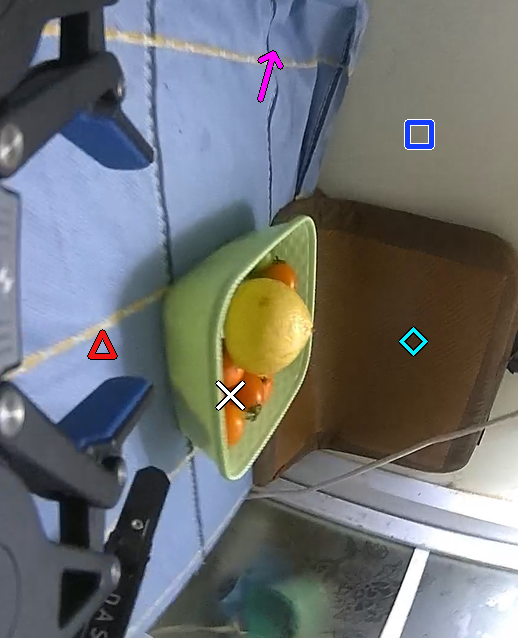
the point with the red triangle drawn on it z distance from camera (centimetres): 25
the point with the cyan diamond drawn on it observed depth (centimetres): 52
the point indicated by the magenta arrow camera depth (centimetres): 34
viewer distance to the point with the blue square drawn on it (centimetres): 43
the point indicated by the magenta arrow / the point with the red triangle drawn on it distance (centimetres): 28
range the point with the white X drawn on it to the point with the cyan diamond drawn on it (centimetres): 27
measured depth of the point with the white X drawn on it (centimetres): 36
